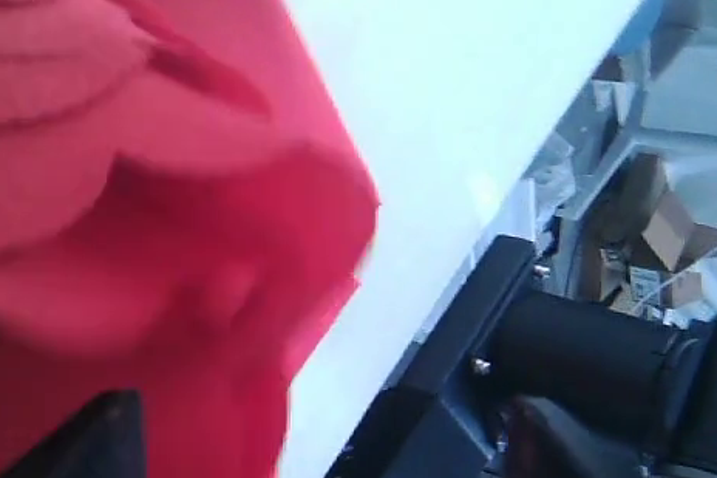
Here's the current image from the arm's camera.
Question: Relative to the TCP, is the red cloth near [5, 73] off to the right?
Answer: no

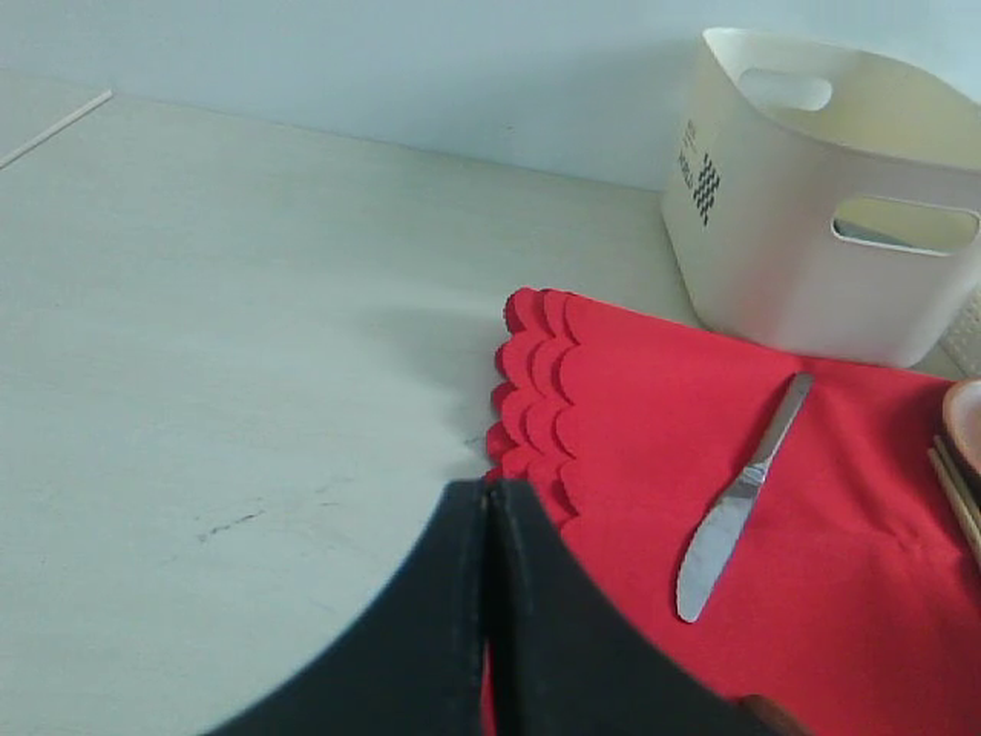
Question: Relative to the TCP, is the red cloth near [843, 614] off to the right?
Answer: yes

